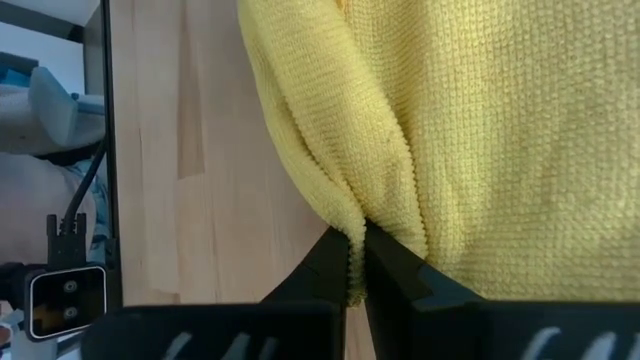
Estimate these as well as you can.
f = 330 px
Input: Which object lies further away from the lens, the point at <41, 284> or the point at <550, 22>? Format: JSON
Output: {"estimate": "point at <41, 284>"}
